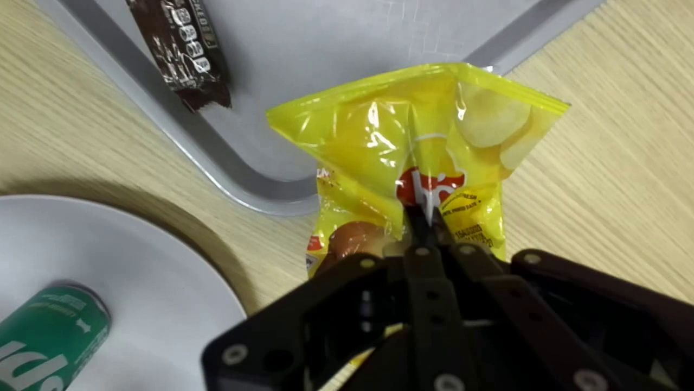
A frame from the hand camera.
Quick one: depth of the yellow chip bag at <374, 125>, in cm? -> The camera is 15 centimeters from the yellow chip bag at <374, 125>.
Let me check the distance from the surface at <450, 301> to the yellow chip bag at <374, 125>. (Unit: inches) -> About 3 inches apart.
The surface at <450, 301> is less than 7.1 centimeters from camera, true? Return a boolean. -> false
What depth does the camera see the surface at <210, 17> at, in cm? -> The depth is 23 centimeters.
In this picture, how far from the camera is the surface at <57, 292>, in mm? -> Close to 271 millimeters.
